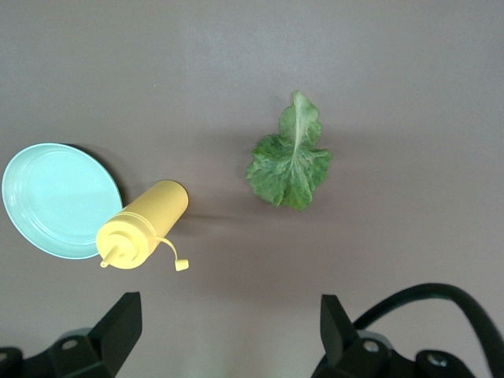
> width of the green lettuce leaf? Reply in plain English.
Probably around 0.107 m.
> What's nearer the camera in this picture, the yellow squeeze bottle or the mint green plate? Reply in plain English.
Looks like the yellow squeeze bottle.
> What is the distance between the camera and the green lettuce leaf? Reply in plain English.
0.455 m, roughly.
